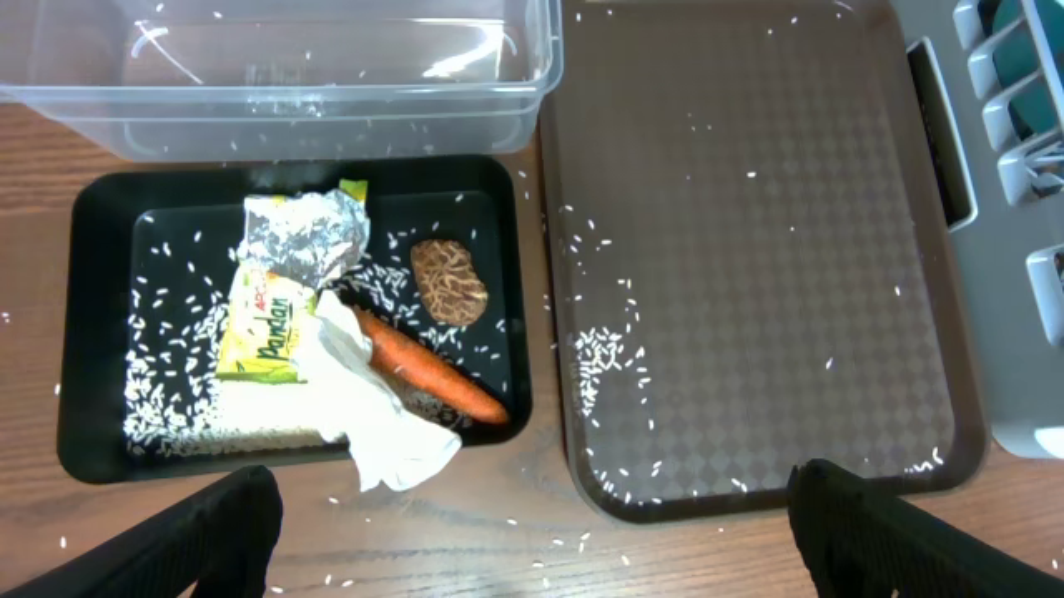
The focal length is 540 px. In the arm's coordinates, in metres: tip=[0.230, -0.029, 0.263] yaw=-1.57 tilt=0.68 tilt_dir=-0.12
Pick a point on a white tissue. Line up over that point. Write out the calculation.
White tissue: pixel (374, 416)
Spot straight below the gripper: (494, 438)
Error right in the image ~ -0.066 m
Error up in the image ~ 0.013 m
Image right, in the arm's axes = (cos(yaw), sin(yaw)) = (cos(-1.57), sin(-1.57)) = (0.001, -1.000)
Image up, in the arm's axes = (-sin(yaw), cos(yaw)) = (1.000, 0.001)
Move = error right * image right + error up * image up = -0.066 * (0.001, -1.000) + 0.013 * (1.000, 0.001) = (0.013, 0.066) m
Goal = tip + move = (0.230, -0.029) + (0.013, 0.066) = (0.243, 0.037) m
Distance to move = sqrt(0.013**2 + 0.066**2) = 0.067 m
Lined up already (within 0.02 m)? 0.067 >= 0.02, so no
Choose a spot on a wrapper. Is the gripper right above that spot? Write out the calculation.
Wrapper: pixel (291, 274)
Spot straight below the gripper: (494, 438)
Error right in the image ~ -0.134 m
Error up in the image ~ 0.101 m
Image right, in the arm's axes = (cos(yaw), sin(yaw)) = (cos(-1.57), sin(-1.57)) = (0.001, -1.000)
Image up, in the arm's axes = (-sin(yaw), cos(yaw)) = (1.000, 0.001)
Move = error right * image right + error up * image up = -0.134 * (0.001, -1.000) + 0.101 * (1.000, 0.001) = (0.101, 0.134) m
Goal = tip + move = (0.230, -0.029) + (0.101, 0.134) = (0.331, 0.105) m
Distance to move = sqrt(0.101**2 + 0.134**2) = 0.168 m
Lined up (within 0.02 m)? 0.168 >= 0.02, so no
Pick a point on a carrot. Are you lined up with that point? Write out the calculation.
Carrot: pixel (433, 366)
Spot straight below the gripper: (494, 438)
Error right in the image ~ -0.040 m
Error up in the image ~ 0.044 m
Image right, in the arm's axes = (cos(yaw), sin(yaw)) = (cos(-1.57), sin(-1.57)) = (0.001, -1.000)
Image up, in the arm's axes = (-sin(yaw), cos(yaw)) = (1.000, 0.001)
Move = error right * image right + error up * image up = -0.040 * (0.001, -1.000) + 0.044 * (1.000, 0.001) = (0.044, 0.040) m
Goal = tip + move = (0.230, -0.029) + (0.044, 0.040) = (0.274, 0.011) m
Distance to move = sqrt(0.044**2 + 0.040**2) = 0.059 m
Lined up (within 0.02 m)? 0.059 >= 0.02, so no
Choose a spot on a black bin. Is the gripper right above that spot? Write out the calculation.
Black bin: pixel (73, 333)
Spot straight below the gripper: (494, 438)
Error right in the image ~ -0.253 m
Error up in the image ~ 0.058 m
Image right, in the arm's axes = (cos(yaw), sin(yaw)) = (cos(-1.57), sin(-1.57)) = (0.001, -1.000)
Image up, in the arm's axes = (-sin(yaw), cos(yaw)) = (1.000, 0.001)
Move = error right * image right + error up * image up = -0.253 * (0.001, -1.000) + 0.058 * (1.000, 0.001) = (0.058, 0.253) m
Goal = tip + move = (0.230, -0.029) + (0.058, 0.253) = (0.288, 0.224) m
Distance to move = sqrt(0.058**2 + 0.253**2) = 0.260 m
Lined up (within 0.02 m)? 0.260 >= 0.02, so no
